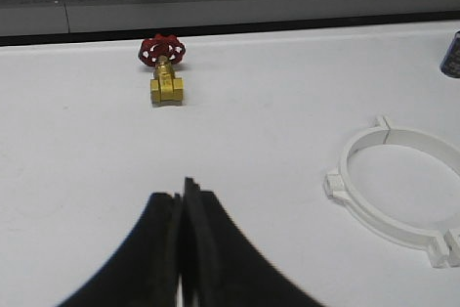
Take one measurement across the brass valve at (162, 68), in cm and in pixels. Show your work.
Real size: about 7.4 cm
Endpoints: (162, 36), (162, 102)
Apparent size = 102 - 36 = 66 px
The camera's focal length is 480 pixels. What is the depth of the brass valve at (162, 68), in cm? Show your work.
Depth = focal length * real size / apparent size = 480 * 7.4 / 66 = 53.8 cm
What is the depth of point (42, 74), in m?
0.54
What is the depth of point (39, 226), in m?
0.40
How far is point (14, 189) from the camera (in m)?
0.42
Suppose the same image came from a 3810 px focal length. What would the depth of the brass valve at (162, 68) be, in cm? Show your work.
Depth = focal length * real size / apparent size = 3810 * 7.4 / 66 = 427.2 cm
